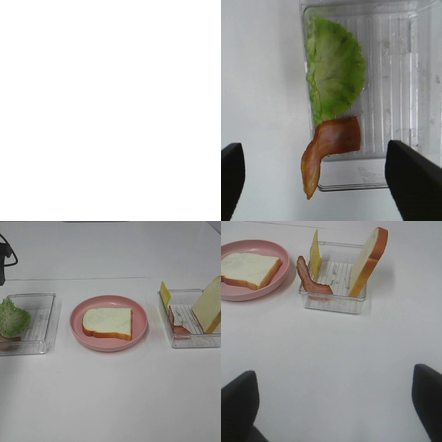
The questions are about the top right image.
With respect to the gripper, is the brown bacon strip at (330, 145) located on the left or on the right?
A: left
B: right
B: right

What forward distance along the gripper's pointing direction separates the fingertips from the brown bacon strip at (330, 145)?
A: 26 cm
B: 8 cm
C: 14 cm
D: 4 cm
C: 14 cm

